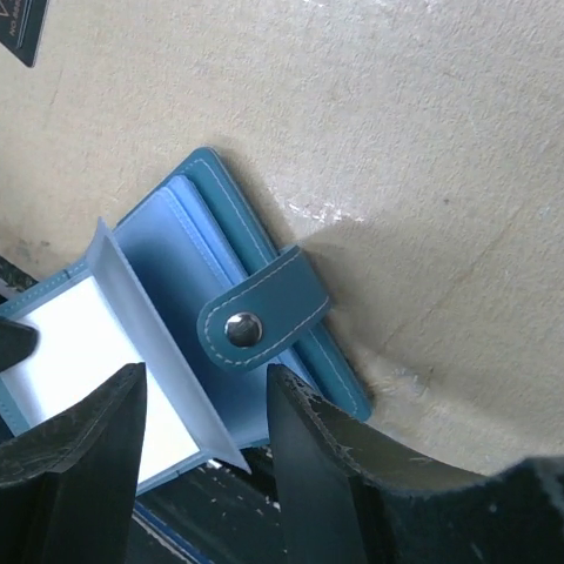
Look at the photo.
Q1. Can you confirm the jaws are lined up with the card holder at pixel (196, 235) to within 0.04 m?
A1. yes

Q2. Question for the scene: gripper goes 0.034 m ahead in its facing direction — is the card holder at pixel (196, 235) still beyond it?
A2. yes

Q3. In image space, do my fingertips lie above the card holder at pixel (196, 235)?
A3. no

